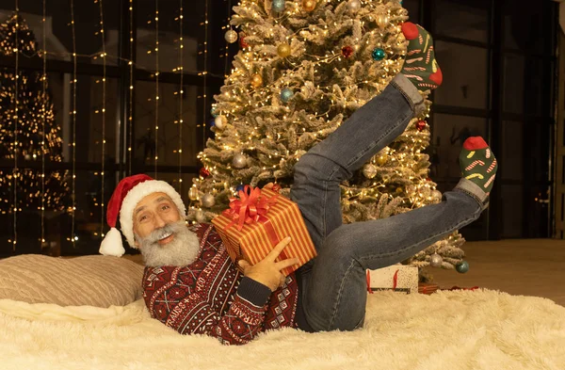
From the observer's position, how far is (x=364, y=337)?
1.86 metres

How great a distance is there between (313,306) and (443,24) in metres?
6.05

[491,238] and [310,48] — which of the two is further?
[491,238]

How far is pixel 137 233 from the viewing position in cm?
207

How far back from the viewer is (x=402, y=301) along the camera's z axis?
8.25 ft

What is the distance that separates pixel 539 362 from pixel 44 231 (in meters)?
4.51

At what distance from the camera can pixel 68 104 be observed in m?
5.40

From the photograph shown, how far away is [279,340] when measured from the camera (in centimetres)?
183

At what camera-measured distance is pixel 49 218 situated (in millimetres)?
5336

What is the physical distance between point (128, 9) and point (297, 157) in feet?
10.2

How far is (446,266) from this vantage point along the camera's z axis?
3.82 meters

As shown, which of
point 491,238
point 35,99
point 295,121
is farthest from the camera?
point 491,238

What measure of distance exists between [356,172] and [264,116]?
591mm

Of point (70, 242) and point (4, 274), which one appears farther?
point (70, 242)

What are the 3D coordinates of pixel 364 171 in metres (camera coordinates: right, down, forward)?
(0.43, -0.07, 3.36)

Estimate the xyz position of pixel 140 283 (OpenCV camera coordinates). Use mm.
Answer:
(-546, 381, 2467)

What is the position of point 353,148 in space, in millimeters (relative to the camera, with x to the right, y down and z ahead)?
(201, -104, 1812)

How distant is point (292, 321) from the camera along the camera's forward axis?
6.54 ft

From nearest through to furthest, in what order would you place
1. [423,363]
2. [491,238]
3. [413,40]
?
1. [423,363]
2. [413,40]
3. [491,238]

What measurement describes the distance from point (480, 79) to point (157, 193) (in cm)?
622

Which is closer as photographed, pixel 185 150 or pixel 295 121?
pixel 295 121

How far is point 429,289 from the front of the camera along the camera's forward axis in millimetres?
3611

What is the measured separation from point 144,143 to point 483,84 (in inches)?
163
